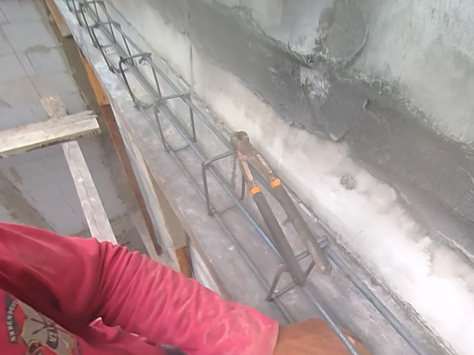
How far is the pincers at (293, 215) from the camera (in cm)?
31.6
